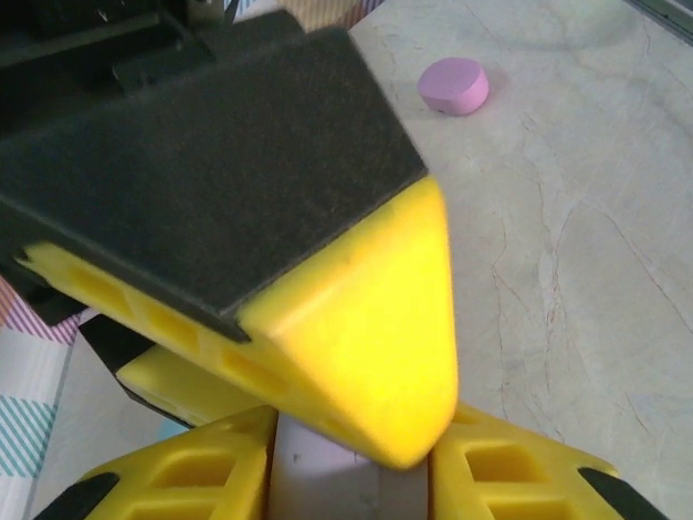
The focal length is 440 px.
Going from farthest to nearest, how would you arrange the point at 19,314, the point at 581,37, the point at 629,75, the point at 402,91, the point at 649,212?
the point at 19,314, the point at 402,91, the point at 581,37, the point at 629,75, the point at 649,212

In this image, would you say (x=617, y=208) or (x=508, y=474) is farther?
(x=617, y=208)

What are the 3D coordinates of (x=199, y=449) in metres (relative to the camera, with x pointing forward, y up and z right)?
(0.066, -0.029, -0.023)

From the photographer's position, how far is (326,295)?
4.7 cm

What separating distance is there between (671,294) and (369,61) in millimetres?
375

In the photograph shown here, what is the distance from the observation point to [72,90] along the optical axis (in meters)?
0.067

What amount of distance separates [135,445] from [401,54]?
46.4 centimetres

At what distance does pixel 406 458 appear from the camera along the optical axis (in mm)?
62

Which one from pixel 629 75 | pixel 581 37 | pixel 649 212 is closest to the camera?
pixel 649 212

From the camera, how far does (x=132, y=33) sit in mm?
68

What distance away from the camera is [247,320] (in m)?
0.043

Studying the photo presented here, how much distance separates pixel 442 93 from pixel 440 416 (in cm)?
32.3

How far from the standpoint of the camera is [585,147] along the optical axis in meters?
0.274

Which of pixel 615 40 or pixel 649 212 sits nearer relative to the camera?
pixel 649 212

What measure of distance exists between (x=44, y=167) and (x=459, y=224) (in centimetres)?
28.2

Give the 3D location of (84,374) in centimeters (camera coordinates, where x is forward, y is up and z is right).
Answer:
(53.3, -14.3, -32.7)

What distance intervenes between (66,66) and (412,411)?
2.83 inches

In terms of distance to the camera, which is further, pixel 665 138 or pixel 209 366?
pixel 665 138

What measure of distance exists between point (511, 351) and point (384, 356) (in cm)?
21.2

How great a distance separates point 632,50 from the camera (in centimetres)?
28.7

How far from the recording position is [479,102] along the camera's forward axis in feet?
1.114

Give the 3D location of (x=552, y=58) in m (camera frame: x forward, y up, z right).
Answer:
(0.324, 0.151, 0.154)

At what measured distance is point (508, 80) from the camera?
33.9cm
